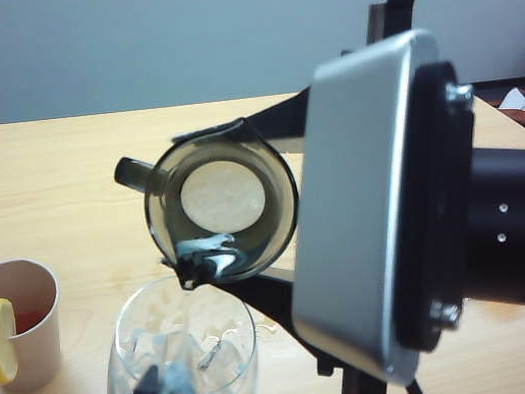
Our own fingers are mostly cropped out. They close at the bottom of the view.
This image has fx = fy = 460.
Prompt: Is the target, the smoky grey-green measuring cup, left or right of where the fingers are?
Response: right

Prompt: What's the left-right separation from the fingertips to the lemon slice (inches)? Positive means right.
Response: -5.0

